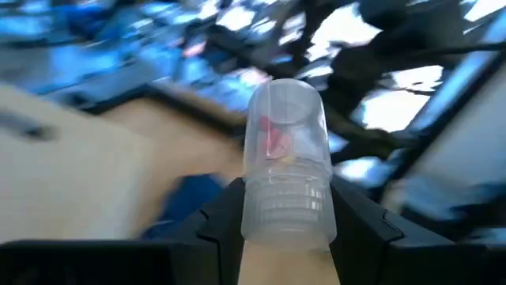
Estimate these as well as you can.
**Say the depth of the white vial. No need to be exact.**
roughly 8 cm

**Looking at the white vial, how wide is it? No need to be exact.**
roughly 3 cm

